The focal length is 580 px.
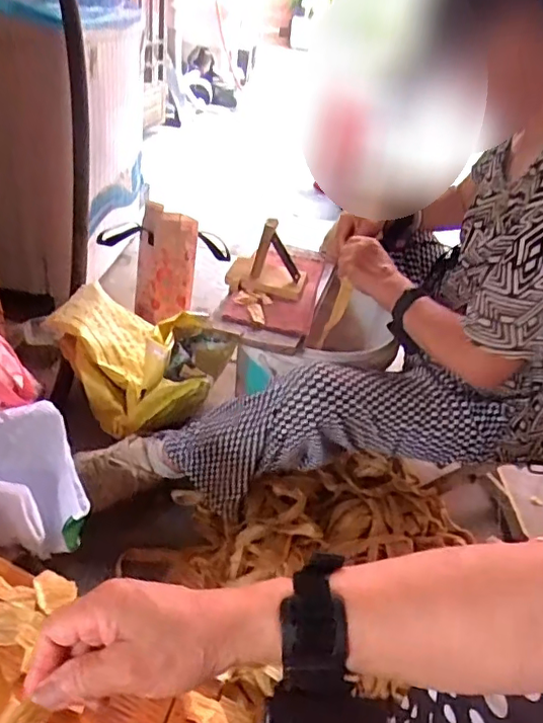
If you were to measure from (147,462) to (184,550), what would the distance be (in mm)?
163

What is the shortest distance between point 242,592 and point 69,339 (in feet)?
2.97

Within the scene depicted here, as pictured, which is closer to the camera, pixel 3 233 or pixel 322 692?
pixel 322 692

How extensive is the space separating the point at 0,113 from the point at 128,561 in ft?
3.04

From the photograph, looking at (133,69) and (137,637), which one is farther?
(133,69)

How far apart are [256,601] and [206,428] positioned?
0.58 meters

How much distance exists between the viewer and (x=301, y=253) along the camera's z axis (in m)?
1.20

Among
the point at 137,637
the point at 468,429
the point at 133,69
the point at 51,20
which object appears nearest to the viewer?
the point at 137,637

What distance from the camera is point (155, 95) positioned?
249.8cm

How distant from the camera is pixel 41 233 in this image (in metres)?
1.33

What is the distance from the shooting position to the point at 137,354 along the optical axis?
47.16 inches

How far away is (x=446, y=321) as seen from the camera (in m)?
0.85

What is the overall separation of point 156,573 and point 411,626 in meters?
0.69

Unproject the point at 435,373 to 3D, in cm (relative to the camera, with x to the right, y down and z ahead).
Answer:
(27.2, 1.9, 96.5)

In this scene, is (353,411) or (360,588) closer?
(360,588)

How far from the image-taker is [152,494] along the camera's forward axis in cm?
106.2

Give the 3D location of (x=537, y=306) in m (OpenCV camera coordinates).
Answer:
(0.344, -0.071, 0.752)

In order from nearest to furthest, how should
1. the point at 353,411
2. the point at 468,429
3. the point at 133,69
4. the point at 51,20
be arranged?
the point at 353,411 → the point at 468,429 → the point at 51,20 → the point at 133,69

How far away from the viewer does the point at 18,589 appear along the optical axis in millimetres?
435

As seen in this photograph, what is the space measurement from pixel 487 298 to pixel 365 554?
427 millimetres

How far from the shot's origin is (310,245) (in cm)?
223.4

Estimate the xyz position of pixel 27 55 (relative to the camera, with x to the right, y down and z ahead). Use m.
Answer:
(-0.449, -0.565, 1.072)

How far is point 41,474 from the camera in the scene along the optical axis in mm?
954
